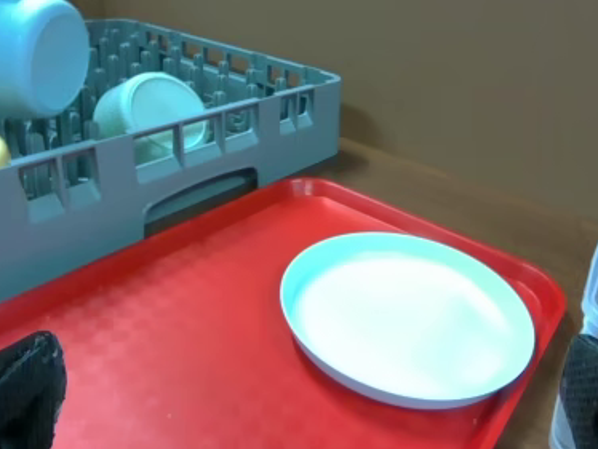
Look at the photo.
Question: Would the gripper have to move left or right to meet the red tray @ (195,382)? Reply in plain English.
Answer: To grasp the red tray, the jaws have to slide left.

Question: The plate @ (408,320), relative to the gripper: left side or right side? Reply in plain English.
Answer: Compared with the jaws, the plate is off to the right.

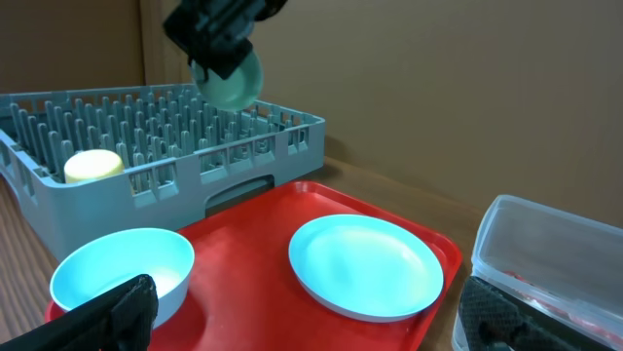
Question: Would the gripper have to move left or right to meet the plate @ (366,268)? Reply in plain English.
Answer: To grasp the plate @ (366,268), the jaws have to slide right.

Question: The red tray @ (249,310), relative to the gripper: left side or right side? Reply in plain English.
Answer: Compared with the jaws, the red tray is off to the left.

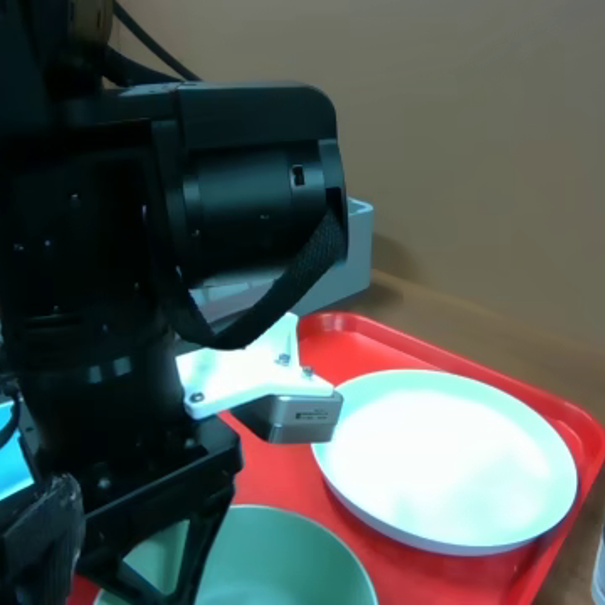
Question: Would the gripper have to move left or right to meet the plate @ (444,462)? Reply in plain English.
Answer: To grasp the plate @ (444,462), the jaws have to slide right.

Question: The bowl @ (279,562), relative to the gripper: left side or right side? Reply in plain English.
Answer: Compared with the jaws, the bowl @ (279,562) is off to the left.

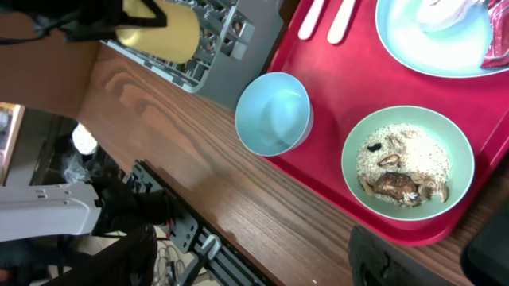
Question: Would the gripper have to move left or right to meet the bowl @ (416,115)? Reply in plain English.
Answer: To grasp the bowl @ (416,115), the jaws have to slide right.

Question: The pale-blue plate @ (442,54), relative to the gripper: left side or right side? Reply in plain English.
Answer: Compared with the jaws, the pale-blue plate @ (442,54) is off to the right.

